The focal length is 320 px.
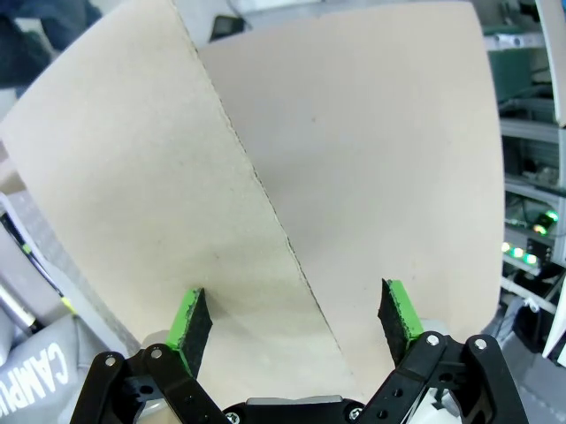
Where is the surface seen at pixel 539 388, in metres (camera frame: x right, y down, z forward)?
(2.156, 1.405, 1.810)

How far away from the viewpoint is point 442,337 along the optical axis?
0.320 feet

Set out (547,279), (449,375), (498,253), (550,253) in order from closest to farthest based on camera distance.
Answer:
(449,375)
(498,253)
(550,253)
(547,279)

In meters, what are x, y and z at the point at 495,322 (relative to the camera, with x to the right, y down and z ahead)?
(1.219, 0.584, 1.507)

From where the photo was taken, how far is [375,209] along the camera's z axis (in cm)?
34.7

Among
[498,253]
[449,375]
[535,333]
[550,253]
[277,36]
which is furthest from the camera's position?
[535,333]

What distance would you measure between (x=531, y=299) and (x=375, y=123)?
1.507 m

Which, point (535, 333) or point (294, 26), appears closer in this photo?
point (294, 26)

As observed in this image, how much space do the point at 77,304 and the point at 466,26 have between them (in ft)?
1.838

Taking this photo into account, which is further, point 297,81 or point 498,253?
point 498,253

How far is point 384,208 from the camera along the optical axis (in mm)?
352

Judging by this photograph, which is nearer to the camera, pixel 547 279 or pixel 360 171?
pixel 360 171

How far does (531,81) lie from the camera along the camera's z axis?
4.313ft

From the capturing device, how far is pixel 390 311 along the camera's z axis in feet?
0.423

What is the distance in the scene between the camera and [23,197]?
21.3cm

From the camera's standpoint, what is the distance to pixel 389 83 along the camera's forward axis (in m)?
0.310

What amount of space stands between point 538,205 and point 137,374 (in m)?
1.865

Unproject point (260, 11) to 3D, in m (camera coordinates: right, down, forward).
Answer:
(-0.080, -0.732, 0.962)

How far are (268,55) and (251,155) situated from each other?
0.092m

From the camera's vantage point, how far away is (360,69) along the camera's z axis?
0.966 ft

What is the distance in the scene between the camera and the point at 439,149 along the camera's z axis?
0.359 meters

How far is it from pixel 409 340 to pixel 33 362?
14.38 inches

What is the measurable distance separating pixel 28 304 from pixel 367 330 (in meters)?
0.400
